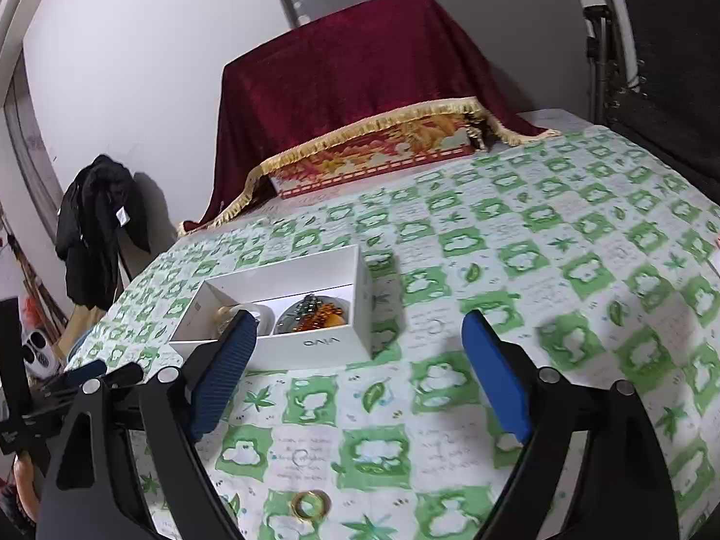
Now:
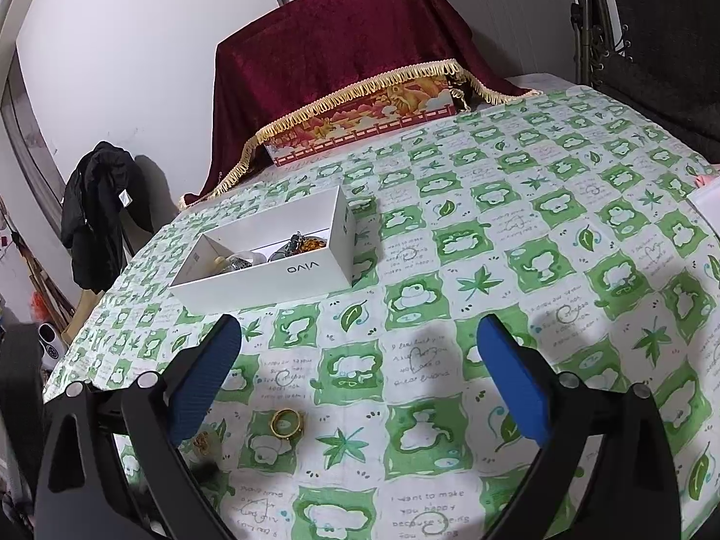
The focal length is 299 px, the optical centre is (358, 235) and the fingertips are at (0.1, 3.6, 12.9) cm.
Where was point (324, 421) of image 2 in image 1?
[348, 505]
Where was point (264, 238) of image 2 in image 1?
[272, 291]
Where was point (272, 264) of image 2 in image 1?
[287, 337]
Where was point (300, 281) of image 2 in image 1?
[317, 353]
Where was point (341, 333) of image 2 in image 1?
[363, 413]
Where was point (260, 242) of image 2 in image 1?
[268, 294]
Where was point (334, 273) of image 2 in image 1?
[354, 346]
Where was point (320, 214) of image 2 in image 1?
[336, 273]
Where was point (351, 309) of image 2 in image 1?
[373, 386]
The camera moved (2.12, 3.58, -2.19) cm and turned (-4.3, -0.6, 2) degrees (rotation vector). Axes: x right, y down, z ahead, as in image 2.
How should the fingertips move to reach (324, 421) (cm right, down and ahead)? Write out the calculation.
Same point in image 1: (348, 505)
Lens distortion: too large to triangulate
Estimated depth ≈ 15.0 cm
Right of the camera ≈ -2.0 cm
Down from the camera ≈ 10.9 cm
Offset = (right, down, depth) − fingertips = (-2.0, 10.9, 15.0) − (0.1, 3.6, 12.9) = (-2.1, 7.3, 2.1) cm
Is that point where the fingertips would close? no
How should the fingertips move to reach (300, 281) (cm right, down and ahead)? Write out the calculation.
Same point in image 1: (317, 353)
Lens distortion: too large to triangulate
Estimated depth ≈ 23.5 cm
Right of the camera = (x − centre x) × depth ÷ focal length = (300 − 358) × 23.5 ÷ 299 = -4.6 cm
Down from the camera = (y − centre y) × depth ÷ focal length = (281 − 235) × 23.5 ÷ 299 = 3.6 cm
Offset = (right, down, depth) − fingertips = (-4.6, 3.6, 23.5) − (0.1, 3.6, 12.9) = (-4.7, 0.0, 10.6) cm
Is that point where the fingertips would close? no
